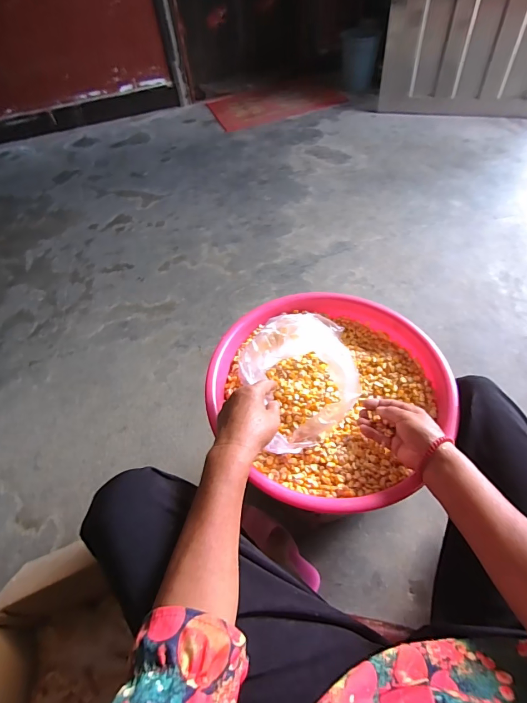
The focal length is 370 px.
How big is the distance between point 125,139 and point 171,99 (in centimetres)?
44.7

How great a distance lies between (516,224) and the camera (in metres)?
1.317

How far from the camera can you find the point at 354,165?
1696 mm

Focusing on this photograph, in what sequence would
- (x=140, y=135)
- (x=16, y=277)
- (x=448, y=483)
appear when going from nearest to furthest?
(x=448, y=483) → (x=16, y=277) → (x=140, y=135)

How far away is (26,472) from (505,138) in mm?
2236

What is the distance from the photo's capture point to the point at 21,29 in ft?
5.872

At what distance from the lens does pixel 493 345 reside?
1.006 metres

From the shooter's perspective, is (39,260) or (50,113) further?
(50,113)

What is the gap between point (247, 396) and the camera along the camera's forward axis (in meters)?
0.432

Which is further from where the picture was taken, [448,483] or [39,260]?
[39,260]

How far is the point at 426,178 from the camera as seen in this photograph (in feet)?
5.238

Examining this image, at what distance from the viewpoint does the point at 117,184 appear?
5.656 feet

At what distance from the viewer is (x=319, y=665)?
340 millimetres

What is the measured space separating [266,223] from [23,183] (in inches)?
50.32

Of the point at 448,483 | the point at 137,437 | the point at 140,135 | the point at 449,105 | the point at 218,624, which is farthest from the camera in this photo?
the point at 140,135

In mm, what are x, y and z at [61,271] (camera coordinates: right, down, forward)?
(-762, -304, 1396)

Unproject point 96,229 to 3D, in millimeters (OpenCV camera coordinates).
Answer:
(-689, -503, 1522)

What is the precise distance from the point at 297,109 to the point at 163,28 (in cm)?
79.7

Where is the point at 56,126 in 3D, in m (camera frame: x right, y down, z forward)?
(-1.159, -1.262, 2.071)

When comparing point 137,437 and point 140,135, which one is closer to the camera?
point 137,437

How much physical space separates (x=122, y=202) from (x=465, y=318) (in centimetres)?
145.2

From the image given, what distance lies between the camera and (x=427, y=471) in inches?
16.64

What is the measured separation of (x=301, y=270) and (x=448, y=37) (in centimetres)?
136.1
